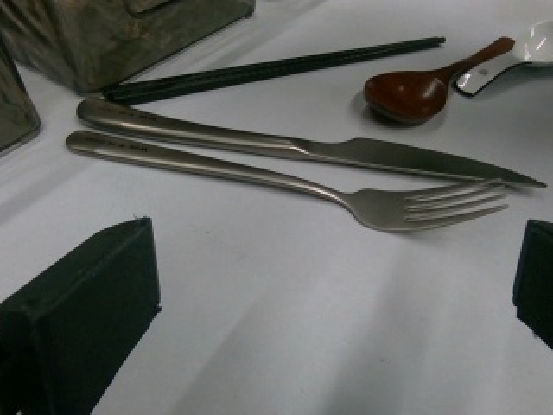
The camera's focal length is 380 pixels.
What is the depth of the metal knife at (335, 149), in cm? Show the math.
Actual span ≈ 22.6 cm
Opposite edges: (76, 112), (533, 178)
Span in pixels = √((533 − 76)² + (178 − 112)²) = 462 px
Distance = focal length × actual span / span in pixels = 380 × 22.6 / 462 = 18.6 cm
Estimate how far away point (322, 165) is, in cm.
18.5
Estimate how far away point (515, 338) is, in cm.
14.0
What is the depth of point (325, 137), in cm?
19.9
